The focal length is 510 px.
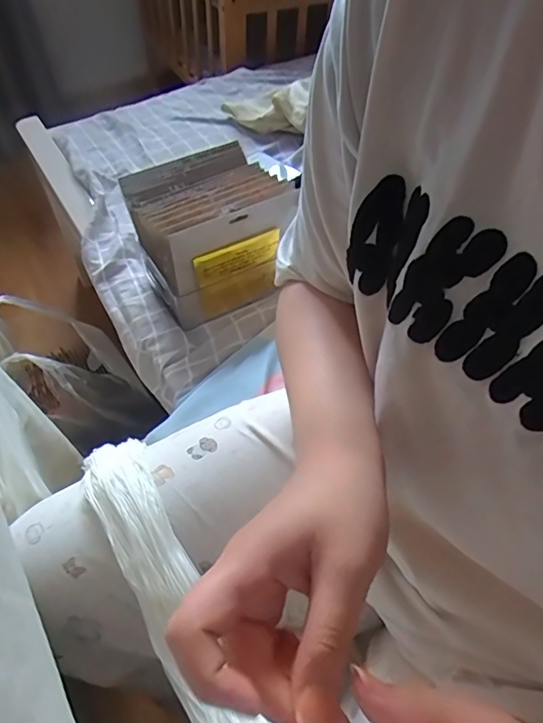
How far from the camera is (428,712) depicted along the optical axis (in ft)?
0.674

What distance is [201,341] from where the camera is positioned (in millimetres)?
709

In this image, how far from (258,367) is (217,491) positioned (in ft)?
0.699

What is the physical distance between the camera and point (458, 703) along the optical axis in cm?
20.9

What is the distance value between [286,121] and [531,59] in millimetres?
952

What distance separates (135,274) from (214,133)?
46.8cm

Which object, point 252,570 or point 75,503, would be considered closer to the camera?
point 252,570

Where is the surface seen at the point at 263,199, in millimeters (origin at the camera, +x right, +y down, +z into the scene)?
(-10, -214, 670)

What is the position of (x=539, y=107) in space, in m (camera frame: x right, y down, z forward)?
(0.108, -0.103, 0.205)

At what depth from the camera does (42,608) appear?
1.278 ft

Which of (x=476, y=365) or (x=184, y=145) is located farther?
(x=184, y=145)

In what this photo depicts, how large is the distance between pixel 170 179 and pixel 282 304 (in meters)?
0.404

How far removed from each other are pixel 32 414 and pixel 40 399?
0.344 meters

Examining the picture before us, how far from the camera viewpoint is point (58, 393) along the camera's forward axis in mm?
813

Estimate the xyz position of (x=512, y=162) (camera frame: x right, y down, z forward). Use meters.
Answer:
(0.103, -0.086, 0.218)

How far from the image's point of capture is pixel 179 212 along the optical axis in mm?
659

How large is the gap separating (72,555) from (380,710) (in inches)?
11.15

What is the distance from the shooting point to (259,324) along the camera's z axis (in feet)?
2.367

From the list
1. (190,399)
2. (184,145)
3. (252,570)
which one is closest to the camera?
(252,570)

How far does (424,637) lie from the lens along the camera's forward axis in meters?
0.348

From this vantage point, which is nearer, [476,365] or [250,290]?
[476,365]

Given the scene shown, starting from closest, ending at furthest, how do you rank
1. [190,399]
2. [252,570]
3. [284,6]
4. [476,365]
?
[252,570] → [476,365] → [190,399] → [284,6]

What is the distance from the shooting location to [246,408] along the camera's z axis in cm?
48.4
